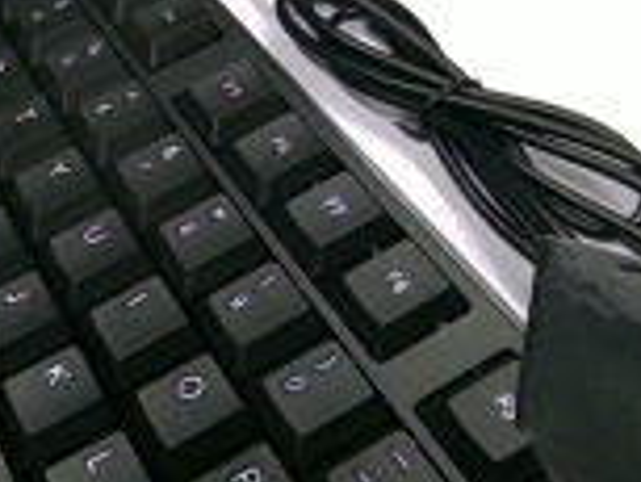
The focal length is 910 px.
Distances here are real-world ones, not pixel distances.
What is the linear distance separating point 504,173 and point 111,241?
3.16 inches

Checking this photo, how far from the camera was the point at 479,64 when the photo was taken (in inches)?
8.72

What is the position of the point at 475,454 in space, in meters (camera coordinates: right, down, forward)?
(0.022, 0.032, 0.143)

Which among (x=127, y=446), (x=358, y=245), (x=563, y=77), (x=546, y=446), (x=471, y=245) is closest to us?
(x=546, y=446)

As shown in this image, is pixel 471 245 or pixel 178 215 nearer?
pixel 178 215

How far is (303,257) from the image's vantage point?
6.58 inches

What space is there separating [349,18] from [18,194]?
0.312 ft

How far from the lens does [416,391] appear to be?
15.2 cm

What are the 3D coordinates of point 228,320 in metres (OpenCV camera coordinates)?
(-0.016, 0.014, 0.157)

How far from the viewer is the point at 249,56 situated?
0.199 meters

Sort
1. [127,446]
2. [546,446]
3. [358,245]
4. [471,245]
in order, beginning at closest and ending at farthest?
[546,446] → [127,446] → [358,245] → [471,245]

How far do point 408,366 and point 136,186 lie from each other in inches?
2.46

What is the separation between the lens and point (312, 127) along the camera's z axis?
18.5 centimetres

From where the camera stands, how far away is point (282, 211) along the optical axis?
0.561 ft

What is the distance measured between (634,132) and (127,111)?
108mm

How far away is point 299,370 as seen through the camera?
0.151 m

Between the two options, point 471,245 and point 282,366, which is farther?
point 471,245

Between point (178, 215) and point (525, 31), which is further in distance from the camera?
point (525, 31)

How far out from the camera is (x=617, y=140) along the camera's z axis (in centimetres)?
19.2

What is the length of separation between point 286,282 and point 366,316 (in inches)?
0.59

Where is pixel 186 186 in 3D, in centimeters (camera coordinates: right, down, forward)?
(-2.6, -1.1, 17.5)

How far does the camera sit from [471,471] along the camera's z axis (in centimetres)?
14.3
